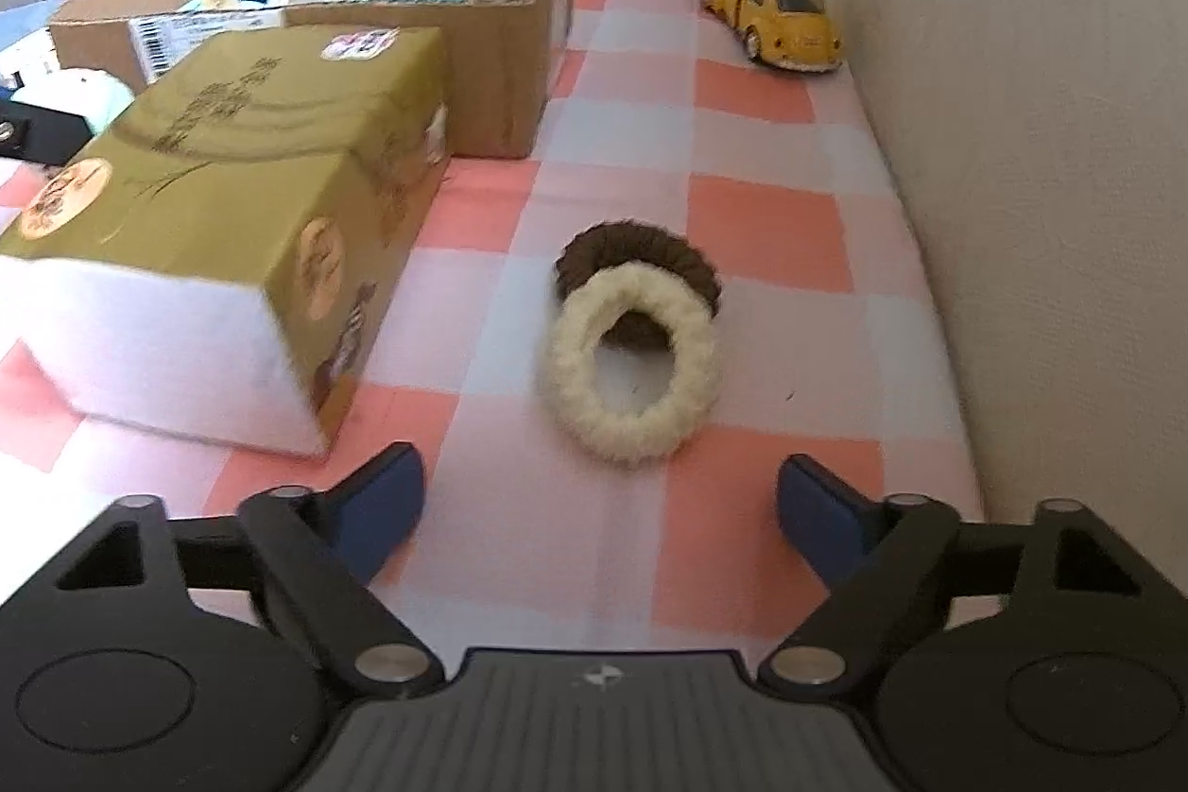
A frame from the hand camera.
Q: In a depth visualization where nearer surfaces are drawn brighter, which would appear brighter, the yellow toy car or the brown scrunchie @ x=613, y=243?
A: the brown scrunchie
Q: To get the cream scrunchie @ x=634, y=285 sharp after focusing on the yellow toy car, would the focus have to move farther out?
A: no
